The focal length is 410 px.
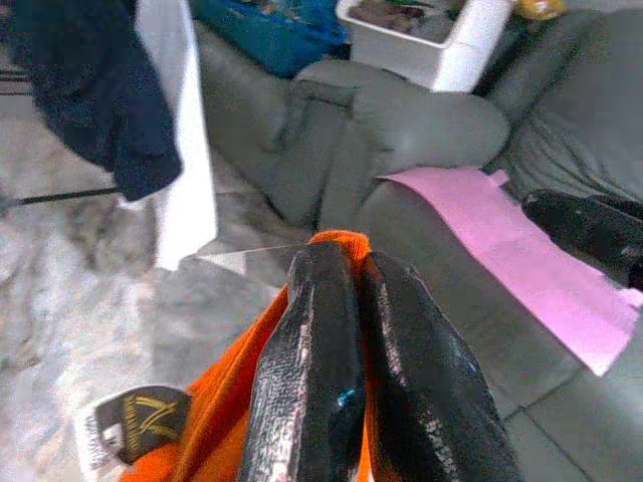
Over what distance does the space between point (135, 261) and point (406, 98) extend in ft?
2.675

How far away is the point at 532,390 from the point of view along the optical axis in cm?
79.2

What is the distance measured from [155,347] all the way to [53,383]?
19.5 centimetres

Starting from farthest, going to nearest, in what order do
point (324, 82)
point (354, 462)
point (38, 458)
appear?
point (324, 82)
point (38, 458)
point (354, 462)

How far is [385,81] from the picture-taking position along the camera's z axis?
3.504ft

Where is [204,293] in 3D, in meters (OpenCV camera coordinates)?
(-0.312, 0.135, 1.066)

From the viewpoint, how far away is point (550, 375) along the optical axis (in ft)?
2.501

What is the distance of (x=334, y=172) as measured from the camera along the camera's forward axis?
112.7 centimetres

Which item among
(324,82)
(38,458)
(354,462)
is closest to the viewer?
(354,462)

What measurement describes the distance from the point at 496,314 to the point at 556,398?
184mm

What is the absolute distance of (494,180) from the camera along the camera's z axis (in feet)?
3.667

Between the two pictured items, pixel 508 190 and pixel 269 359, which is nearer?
pixel 269 359

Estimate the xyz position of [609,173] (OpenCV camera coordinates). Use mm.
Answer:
(720, -174, 1027)

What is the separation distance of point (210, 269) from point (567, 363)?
0.865m

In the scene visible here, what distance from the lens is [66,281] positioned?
0.976 m

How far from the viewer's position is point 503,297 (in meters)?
0.788

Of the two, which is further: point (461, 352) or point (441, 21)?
point (441, 21)

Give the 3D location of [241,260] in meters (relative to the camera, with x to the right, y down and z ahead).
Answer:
(-0.241, 0.054, 1.194)

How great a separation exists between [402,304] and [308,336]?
17 mm

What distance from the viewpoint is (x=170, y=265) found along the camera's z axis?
2.730ft

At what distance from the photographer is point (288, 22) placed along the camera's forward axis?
1120 millimetres

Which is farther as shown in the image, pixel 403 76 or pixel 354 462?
pixel 403 76

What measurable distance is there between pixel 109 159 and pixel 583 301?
944 mm
